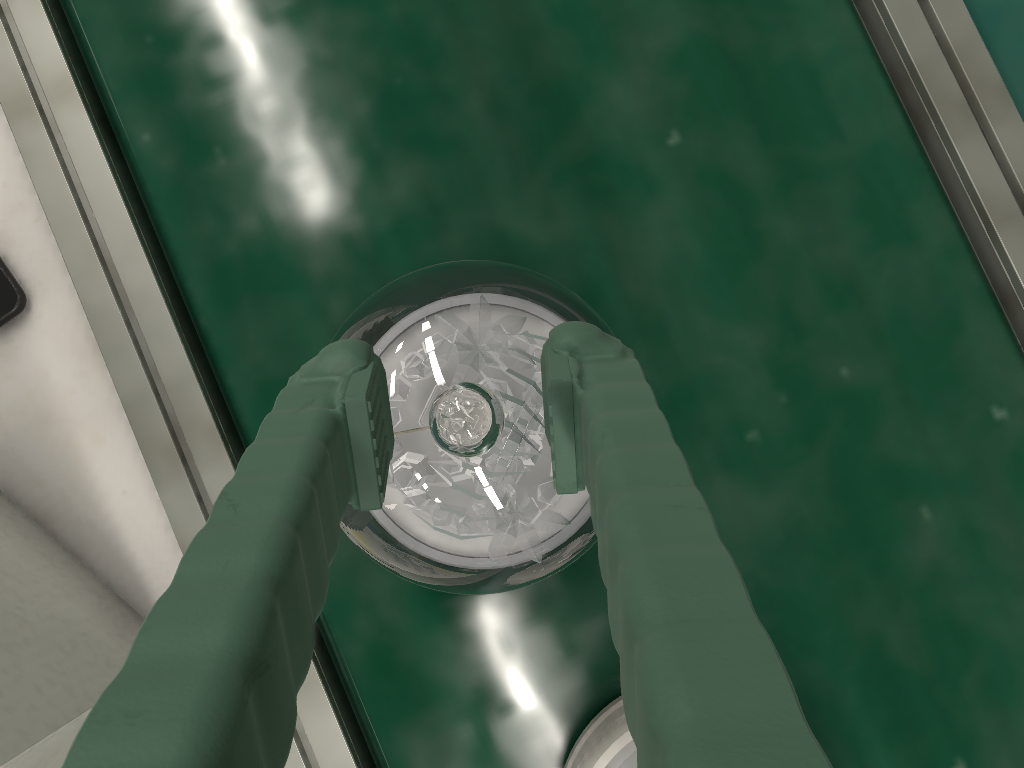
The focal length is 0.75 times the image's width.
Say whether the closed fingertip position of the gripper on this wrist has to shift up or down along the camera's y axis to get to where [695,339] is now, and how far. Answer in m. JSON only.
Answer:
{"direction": "up", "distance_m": 0.031}

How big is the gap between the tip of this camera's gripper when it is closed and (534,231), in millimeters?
243

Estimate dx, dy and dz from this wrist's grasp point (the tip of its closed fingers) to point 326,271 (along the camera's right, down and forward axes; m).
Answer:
(-0.094, -0.071, 0.219)

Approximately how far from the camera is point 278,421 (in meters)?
0.186

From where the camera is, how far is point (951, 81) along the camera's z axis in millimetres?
453

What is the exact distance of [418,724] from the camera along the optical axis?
1.423ft

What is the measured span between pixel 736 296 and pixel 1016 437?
0.181 metres

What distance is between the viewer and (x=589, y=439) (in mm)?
172

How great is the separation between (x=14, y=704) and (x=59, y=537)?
0.147 metres

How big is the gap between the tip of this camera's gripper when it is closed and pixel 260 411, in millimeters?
250

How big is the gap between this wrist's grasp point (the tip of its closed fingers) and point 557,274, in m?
0.235

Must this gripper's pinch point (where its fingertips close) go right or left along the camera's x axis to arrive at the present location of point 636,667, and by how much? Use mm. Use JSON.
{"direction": "right", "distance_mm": 30}

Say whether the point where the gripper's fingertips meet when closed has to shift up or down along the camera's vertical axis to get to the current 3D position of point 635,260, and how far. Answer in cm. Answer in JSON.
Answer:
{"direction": "up", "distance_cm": 7.8}

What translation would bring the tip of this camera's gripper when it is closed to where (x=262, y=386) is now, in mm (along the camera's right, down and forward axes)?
(-130, -4, 214)

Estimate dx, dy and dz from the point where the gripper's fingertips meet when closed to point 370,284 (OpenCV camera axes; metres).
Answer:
(-0.069, -0.063, 0.219)

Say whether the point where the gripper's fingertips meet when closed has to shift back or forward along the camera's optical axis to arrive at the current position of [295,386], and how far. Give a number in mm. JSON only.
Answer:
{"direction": "back", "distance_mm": 21}

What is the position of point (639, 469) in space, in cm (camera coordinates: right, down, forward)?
(2.4, 1.6, 14.7)

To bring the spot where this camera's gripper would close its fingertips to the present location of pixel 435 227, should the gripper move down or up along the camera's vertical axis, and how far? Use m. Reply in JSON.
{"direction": "up", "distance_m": 0.097}

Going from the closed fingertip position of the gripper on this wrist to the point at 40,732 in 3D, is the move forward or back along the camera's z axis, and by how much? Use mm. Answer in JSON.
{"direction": "forward", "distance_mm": 73}

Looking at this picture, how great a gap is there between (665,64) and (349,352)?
1.099 ft
